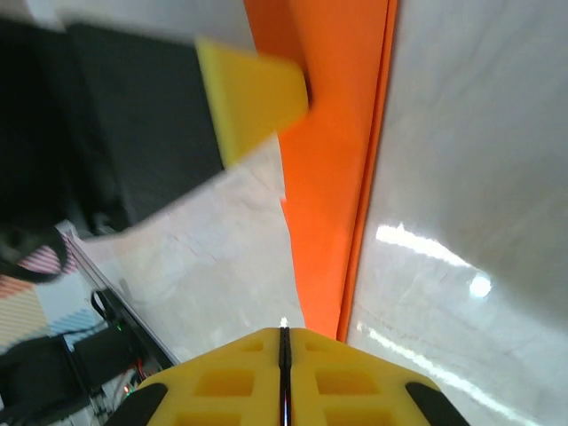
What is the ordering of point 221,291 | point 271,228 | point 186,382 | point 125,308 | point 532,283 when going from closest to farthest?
point 186,382 < point 532,283 < point 271,228 < point 221,291 < point 125,308

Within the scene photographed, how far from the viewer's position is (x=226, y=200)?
18.3 centimetres

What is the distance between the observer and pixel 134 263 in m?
0.354

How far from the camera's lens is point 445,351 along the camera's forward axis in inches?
4.42

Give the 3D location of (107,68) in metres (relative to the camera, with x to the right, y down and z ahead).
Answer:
(-0.045, -0.038, 0.091)

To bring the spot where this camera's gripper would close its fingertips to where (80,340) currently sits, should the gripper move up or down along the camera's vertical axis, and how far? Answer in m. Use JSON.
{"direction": "down", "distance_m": 0.112}

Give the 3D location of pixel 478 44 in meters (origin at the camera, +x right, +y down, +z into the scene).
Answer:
(0.046, -0.039, 0.080)

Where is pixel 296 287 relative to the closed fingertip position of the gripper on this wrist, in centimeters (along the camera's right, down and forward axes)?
(0.6, -0.2, 6.6)

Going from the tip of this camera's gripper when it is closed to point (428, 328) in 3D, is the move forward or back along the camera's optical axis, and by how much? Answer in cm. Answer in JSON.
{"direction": "forward", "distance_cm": 2.2}

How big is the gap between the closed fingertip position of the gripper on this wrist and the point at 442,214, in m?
0.057

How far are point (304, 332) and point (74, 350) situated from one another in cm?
40.3

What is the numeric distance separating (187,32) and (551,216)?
16.1 centimetres

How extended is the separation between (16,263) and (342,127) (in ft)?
0.340

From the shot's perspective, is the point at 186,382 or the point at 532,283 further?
the point at 532,283

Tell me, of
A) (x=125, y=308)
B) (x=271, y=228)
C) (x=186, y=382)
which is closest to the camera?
(x=186, y=382)

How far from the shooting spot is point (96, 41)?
8.8 cm

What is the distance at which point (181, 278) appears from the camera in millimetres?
267

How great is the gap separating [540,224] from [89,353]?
17.38 inches

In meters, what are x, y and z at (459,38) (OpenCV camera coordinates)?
(0.043, -0.042, 0.083)

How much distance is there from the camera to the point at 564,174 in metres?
0.076

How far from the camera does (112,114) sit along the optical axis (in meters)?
0.094

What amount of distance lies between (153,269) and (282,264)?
0.188 meters

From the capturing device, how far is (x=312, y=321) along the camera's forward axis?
15.8 centimetres

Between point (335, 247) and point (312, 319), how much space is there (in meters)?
0.043

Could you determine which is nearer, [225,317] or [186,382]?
[186,382]

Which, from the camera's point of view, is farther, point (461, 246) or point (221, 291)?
point (221, 291)

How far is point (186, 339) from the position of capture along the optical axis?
302 millimetres
